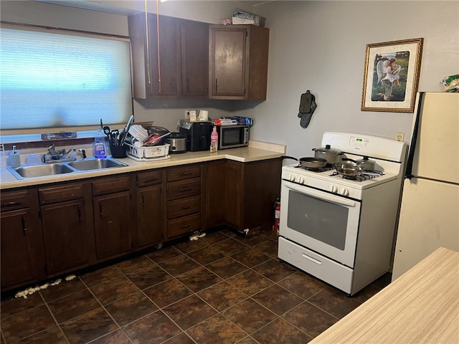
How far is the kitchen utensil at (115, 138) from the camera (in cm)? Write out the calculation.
Edges: (116, 129), (115, 145)
Physical span ≈ 15.4 cm
Span in pixels = √((116 − 115)² + (145 − 129)²) = 16 px
Focal length ≈ 340 px
Depth = focal length × physical span / span in pixels = 340 × 15.4 / 16 = 327.2 cm
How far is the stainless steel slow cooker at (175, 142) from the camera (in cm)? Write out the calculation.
Edges: (176, 132), (176, 153)
Physical span ≈ 22.2 cm
Span in pixels = 153 − 132 = 21 px
Depth = focal length × physical span / span in pixels = 340 × 22.2 / 21 = 359.4 cm
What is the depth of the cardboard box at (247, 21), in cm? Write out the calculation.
Edges: (231, 21), (259, 21)
Physical span ≈ 29.3 cm
Span in pixels = 259 − 231 = 28 px
Depth = focal length × physical span / span in pixels = 340 × 29.3 / 28 = 355.8 cm
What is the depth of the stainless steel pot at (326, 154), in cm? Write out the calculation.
Edges: (313, 148), (338, 161)
Physical span ≈ 25.5 cm
Span in pixels = √((338 − 313)² + (161 − 148)²) = 28 px
Depth = focal length × physical span / span in pixels = 340 × 25.5 / 28 = 309.6 cm
